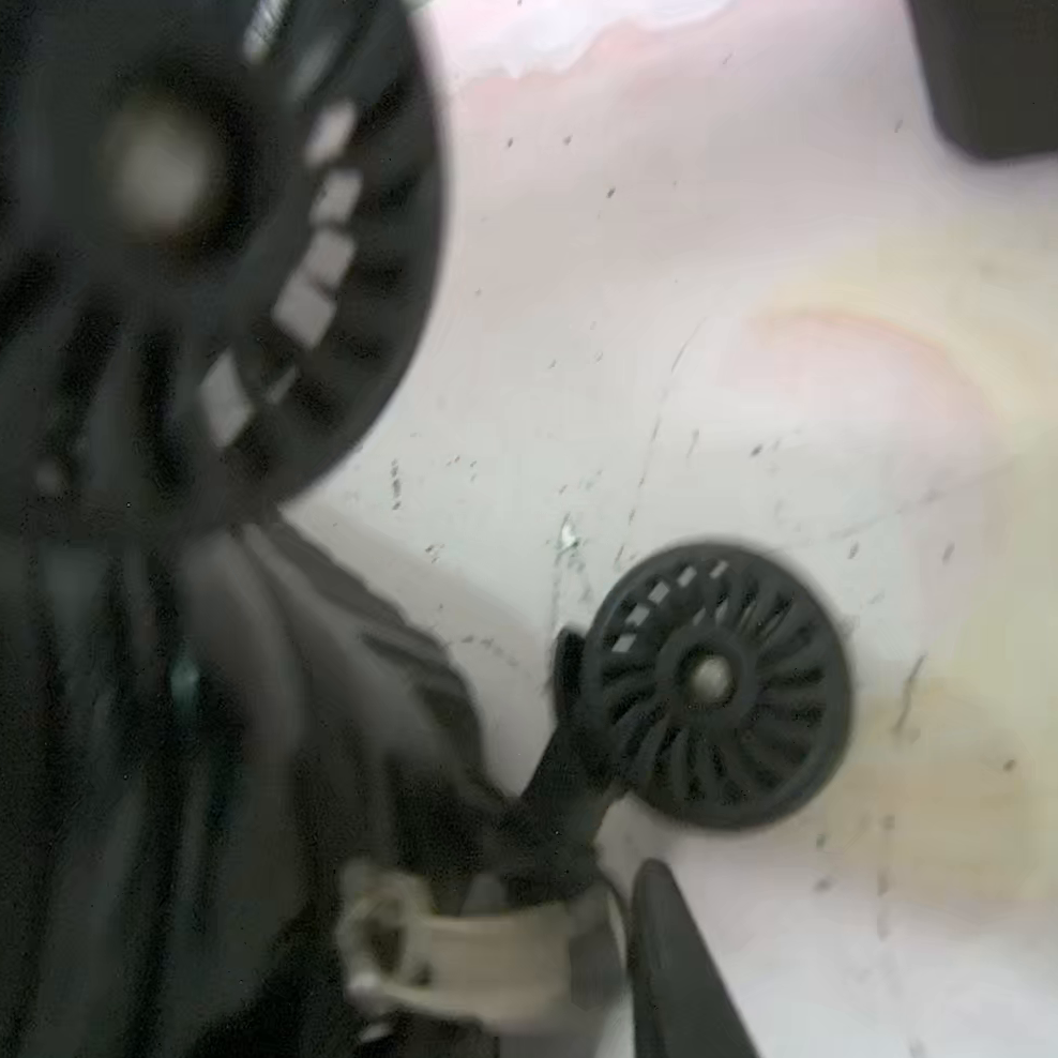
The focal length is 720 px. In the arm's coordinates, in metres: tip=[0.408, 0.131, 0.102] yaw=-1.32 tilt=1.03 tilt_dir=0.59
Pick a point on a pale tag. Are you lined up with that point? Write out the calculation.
Pale tag: at (477, 965)
Where the gripper would land if lowered straight down: (742, 912)
Error right in the picture ≈ 0.002 m
Error up in the picture ≈ -0.005 m
Picture right, in the arm's axes = (cos(yaw), sin(yaw)) = (cos(-1.32), sin(-1.32)) = (0.248, -0.969)
Picture up, in the arm's axes = (-sin(yaw), cos(yaw)) = (0.969, 0.248)
Move = error right * picture right + error up * picture up = 0.002 * (0.248, -0.969) + (-0.005) * (0.969, 0.248) = (-0.004, -0.003) m
Target = tip + move = (0.408, 0.131) + (-0.004, -0.003) = (0.404, 0.128) m
Distance to move = sqrt((-0.004)^2 + (-0.003)^2) = 0.005 m
Lined up (within 0.02 m)? 0.005 < 0.02, so yes
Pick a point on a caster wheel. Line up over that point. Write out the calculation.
Caster wheel: at (720, 682)
Where the gripper would land if lowered straight down: (742, 912)
Error right in the picture ≈ 0.007 m (measured parallel to the ground, though from here the point appears left of the landing spot)
Error up in the picture ≈ 0.040 m
Picture right, in the arm's axes = (cos(yaw), sin(yaw)) = (cos(-1.32), sin(-1.32)) = (0.248, -0.969)
Picture up, in the arm's axes = (-sin(yaw), cos(yaw)) = (0.969, 0.248)
Move = error right * picture right + error up * picture up = 0.007 * (0.248, -0.969) + 0.040 * (0.969, 0.248) = (0.040, 0.003) m
Target = tip + move = (0.408, 0.131) + (0.040, 0.003) = (0.448, 0.134) m
Distance to move = sqrt(0.040^2 + 0.003^2) = 0.040 m
Lined up already (within 0.02 m)? 0.040 >= 0.02, so no
